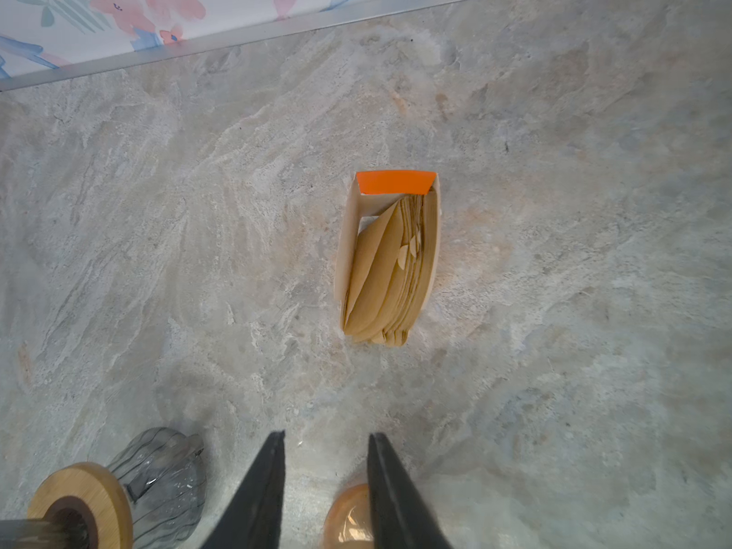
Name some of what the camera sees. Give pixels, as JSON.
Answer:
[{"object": "grey glass carafe", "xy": [163, 470]}]

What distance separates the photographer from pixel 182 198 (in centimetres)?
36.3

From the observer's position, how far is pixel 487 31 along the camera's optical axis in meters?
0.336

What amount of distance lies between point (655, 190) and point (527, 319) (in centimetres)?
14.7

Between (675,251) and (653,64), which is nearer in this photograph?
(675,251)

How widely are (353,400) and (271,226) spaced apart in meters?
0.197

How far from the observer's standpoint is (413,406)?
0.976 ft

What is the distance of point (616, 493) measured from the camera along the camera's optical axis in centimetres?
27.1

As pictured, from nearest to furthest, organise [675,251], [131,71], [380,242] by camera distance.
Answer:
[380,242], [675,251], [131,71]

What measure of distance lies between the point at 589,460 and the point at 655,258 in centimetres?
16.6

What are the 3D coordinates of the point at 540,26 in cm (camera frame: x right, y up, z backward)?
(17.0, 23.1, -33.0)

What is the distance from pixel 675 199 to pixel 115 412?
60.2 centimetres

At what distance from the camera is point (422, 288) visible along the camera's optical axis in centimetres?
23.4

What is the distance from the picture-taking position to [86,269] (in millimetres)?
370

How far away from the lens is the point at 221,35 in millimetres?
394

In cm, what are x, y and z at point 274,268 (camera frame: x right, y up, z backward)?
(-10.5, 0.6, -33.4)

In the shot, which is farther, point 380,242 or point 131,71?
point 131,71

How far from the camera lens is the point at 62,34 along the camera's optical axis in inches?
15.52
